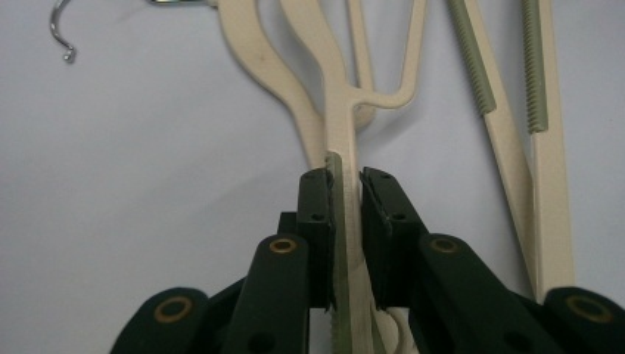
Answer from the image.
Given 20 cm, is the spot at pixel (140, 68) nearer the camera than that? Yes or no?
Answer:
yes
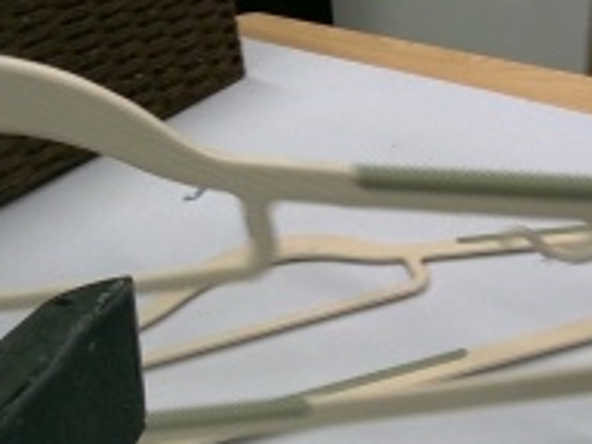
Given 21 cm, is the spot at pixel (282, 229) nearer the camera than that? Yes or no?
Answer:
no
